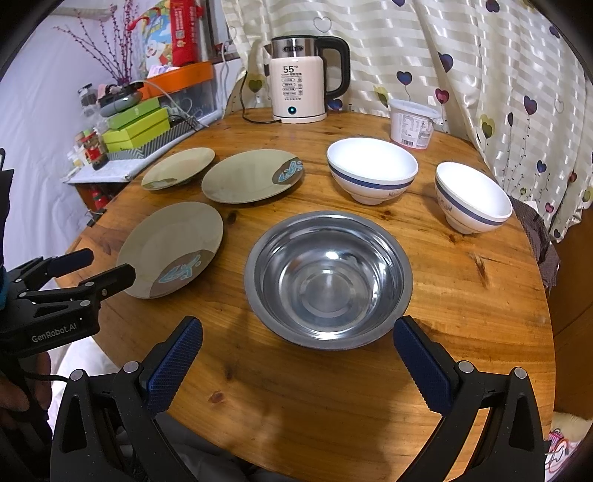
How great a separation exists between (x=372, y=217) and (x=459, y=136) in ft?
1.871

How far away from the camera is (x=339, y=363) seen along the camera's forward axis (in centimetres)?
15.8

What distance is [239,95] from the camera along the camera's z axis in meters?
0.597

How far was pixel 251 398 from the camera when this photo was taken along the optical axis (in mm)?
143

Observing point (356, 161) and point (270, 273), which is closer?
point (270, 273)

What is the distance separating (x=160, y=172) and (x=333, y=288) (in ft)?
1.279

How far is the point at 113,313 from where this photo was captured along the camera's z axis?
191 mm

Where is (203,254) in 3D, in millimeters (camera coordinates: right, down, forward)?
(-98, 3, 227)

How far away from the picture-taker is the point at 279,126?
0.498 meters

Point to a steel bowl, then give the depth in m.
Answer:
(328, 278), 0.206 m

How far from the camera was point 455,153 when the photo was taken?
404 millimetres

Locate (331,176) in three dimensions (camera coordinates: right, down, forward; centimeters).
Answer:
(5.2, -11.2, 32.5)

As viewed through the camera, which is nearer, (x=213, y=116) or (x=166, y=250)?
(x=166, y=250)

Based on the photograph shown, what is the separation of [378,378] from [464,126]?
2.390 ft

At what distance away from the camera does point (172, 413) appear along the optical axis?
5.10 inches

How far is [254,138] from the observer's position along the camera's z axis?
0.454 m

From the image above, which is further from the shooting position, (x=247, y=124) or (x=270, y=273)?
(x=247, y=124)

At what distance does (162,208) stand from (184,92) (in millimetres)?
585
